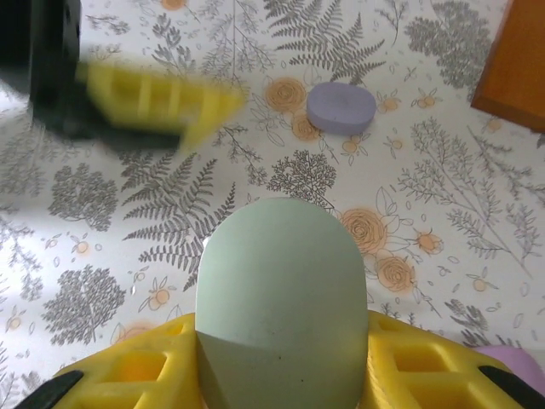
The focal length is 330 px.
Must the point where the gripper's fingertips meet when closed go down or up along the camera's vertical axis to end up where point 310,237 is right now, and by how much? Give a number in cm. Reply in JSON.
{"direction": "up", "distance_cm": 2.8}

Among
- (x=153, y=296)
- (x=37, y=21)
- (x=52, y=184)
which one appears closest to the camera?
(x=37, y=21)

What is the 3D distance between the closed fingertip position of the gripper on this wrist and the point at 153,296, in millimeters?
194

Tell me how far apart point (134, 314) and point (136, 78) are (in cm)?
19.7

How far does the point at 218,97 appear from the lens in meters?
0.133

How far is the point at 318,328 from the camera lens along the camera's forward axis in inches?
2.85

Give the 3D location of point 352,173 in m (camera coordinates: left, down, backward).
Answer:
(-0.068, -0.027, -0.289)

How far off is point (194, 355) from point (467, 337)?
0.244 meters

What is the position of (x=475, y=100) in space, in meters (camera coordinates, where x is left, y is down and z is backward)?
(-0.184, -0.095, -0.301)

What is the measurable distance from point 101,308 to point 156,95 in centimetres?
20.2

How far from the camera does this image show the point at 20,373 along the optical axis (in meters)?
0.242

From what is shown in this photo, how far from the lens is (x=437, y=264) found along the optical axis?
0.261 metres

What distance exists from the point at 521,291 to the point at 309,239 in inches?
10.23

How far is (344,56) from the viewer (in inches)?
13.05

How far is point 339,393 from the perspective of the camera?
7.3 cm

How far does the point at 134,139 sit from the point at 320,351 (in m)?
0.104

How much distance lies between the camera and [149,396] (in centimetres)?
5.7

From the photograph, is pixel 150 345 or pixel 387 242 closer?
pixel 150 345

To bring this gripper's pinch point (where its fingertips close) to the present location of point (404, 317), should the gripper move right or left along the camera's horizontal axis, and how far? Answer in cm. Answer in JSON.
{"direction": "right", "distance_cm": 9.7}

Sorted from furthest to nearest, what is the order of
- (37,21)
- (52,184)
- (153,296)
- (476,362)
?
(52,184)
(153,296)
(37,21)
(476,362)

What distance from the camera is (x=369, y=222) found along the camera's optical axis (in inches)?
10.79

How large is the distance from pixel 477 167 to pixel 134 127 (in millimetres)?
282

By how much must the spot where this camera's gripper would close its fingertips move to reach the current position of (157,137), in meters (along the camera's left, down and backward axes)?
(0.047, -0.062, -0.036)

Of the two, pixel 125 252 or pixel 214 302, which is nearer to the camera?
pixel 214 302

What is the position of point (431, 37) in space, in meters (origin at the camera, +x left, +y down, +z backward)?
(-0.160, -0.170, -0.337)

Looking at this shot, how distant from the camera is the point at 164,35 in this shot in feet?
1.137

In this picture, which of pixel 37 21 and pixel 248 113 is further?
pixel 248 113
